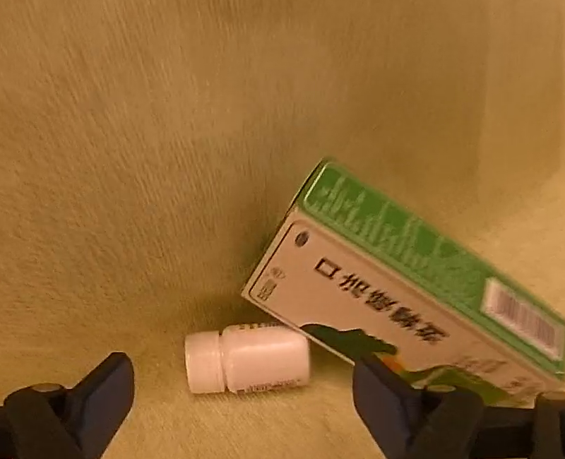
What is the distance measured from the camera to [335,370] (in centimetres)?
21.2

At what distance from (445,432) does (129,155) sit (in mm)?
103

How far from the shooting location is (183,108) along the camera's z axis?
0.453 ft

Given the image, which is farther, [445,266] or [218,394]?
[218,394]

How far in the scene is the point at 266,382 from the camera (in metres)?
0.192

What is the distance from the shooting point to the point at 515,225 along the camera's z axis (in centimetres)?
29.7

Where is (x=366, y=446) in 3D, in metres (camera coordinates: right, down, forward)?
(0.033, 0.082, 0.188)

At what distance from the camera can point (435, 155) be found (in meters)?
0.229

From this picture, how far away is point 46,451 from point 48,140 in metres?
0.077

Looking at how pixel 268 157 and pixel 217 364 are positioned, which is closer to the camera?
pixel 268 157

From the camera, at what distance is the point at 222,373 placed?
19.2 cm

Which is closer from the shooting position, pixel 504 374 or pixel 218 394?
pixel 504 374

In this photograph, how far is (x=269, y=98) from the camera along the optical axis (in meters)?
0.155

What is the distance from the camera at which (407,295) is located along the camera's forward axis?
0.528 ft

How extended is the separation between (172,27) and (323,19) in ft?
0.160

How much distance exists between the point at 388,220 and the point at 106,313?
0.098m

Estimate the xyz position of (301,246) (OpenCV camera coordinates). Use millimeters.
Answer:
(6, 5, 165)

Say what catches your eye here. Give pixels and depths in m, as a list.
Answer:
- yellow-green blanket (118, 68): 0.120 m
- small white bottle (248, 362): 0.190 m
